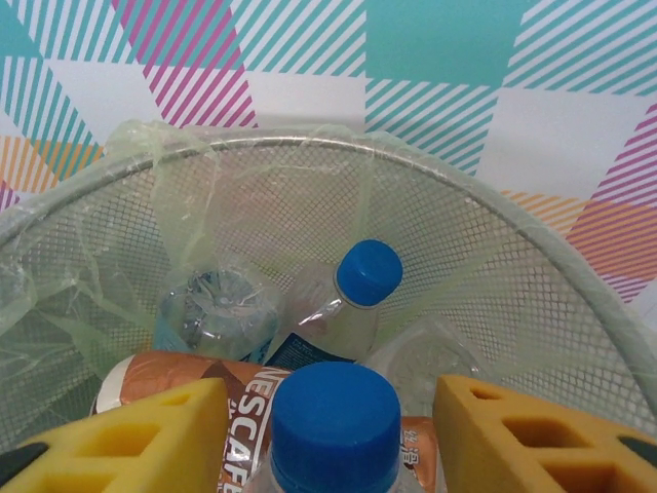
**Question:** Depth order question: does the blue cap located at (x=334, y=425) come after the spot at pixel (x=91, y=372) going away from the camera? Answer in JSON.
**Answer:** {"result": false}

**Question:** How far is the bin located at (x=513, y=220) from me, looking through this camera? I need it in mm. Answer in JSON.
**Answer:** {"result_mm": 153}

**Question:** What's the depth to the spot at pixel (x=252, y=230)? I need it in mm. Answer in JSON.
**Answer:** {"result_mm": 215}

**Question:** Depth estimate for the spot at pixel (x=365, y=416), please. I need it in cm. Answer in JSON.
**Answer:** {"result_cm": 7.3}

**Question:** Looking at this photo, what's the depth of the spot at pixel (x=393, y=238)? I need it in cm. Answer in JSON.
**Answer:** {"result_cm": 19.7}

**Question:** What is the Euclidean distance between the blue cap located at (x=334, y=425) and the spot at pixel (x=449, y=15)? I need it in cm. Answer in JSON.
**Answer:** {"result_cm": 23.9}

